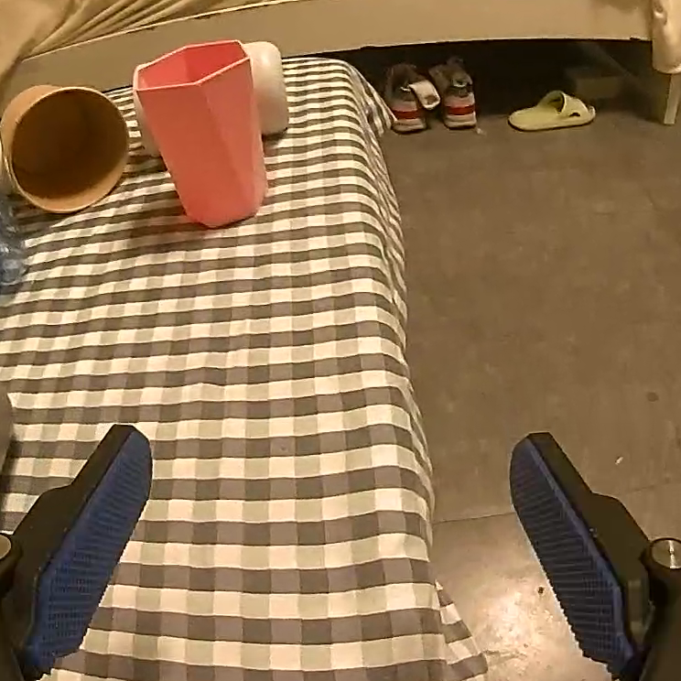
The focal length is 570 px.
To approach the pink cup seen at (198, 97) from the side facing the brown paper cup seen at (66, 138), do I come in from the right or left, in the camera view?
left
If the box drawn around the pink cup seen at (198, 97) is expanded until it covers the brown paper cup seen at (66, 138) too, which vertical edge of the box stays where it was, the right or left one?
right
